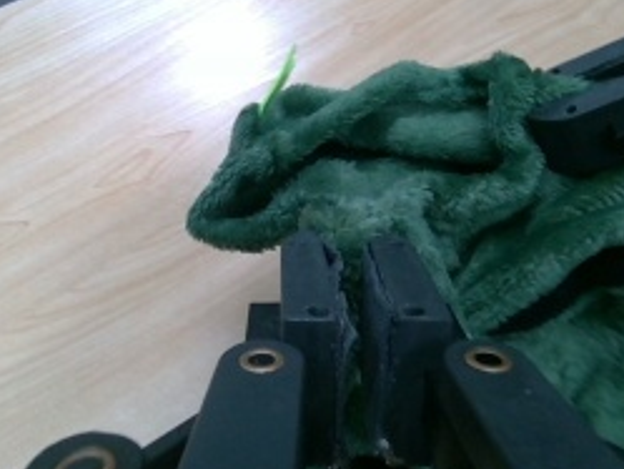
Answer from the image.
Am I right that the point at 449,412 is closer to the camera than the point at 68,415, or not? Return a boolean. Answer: true
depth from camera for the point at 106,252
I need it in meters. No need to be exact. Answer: 0.26
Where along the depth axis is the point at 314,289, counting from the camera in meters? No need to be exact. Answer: 0.08
